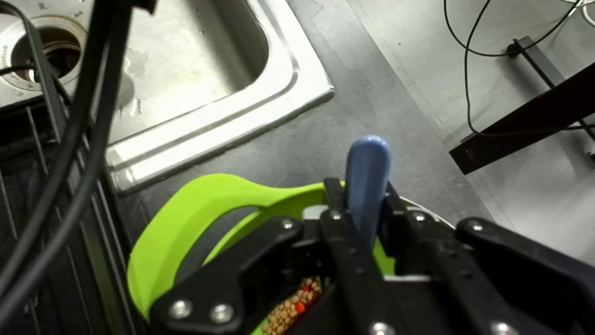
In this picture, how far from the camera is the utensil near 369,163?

0.142 meters

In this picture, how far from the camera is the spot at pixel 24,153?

0.241 meters

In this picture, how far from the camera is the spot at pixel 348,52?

0.327 meters

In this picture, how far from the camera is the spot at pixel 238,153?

0.291 meters

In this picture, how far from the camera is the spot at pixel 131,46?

0.455 meters

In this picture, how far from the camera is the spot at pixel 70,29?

0.460 meters

